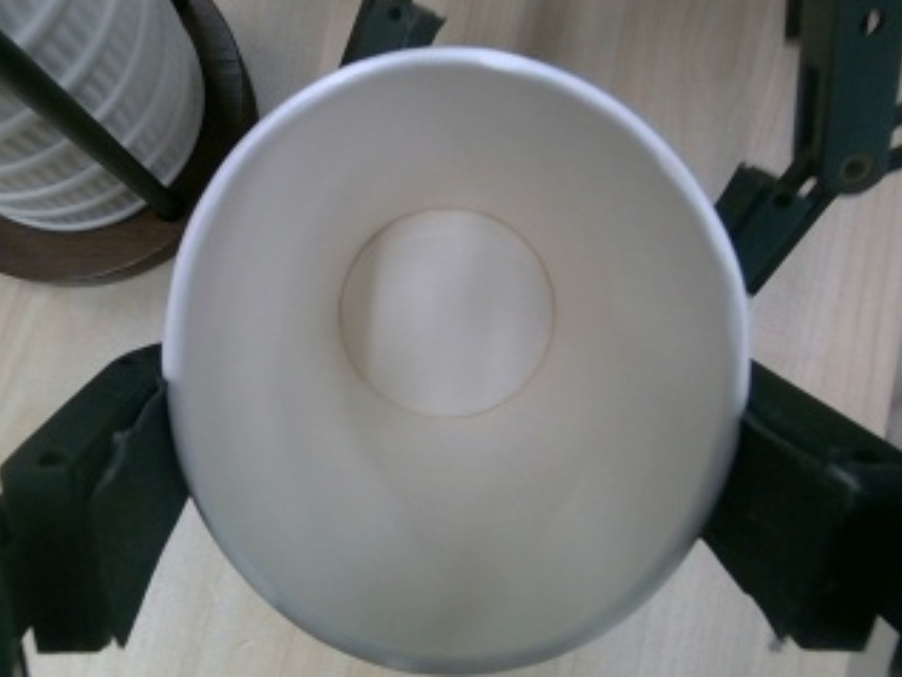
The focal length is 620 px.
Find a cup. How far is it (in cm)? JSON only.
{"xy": [445, 305], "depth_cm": 14.6}
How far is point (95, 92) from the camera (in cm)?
12.5
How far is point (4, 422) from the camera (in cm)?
18.5
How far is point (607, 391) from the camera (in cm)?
10.2
